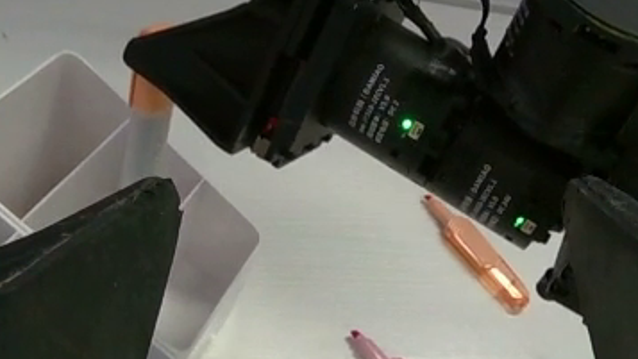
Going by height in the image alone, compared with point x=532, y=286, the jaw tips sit higher.
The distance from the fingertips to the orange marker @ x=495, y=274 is 41.9 cm.
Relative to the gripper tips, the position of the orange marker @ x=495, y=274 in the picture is lower.
